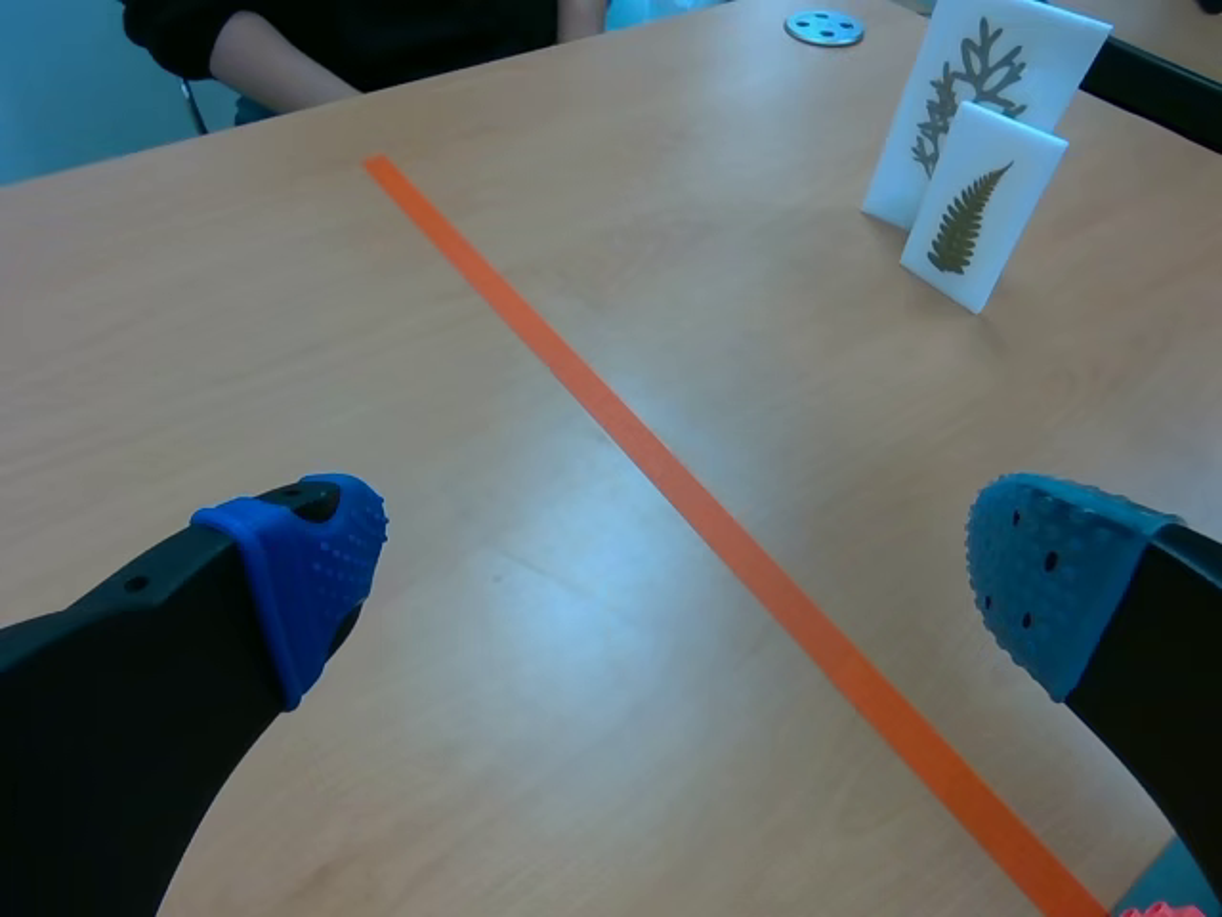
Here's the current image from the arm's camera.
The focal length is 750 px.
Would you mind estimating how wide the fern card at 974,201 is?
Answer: Around 2.4 inches.
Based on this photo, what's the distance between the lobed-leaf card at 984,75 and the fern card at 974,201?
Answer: Around 2.9 inches.
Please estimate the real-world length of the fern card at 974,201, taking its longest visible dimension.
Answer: Around 4.0 inches.
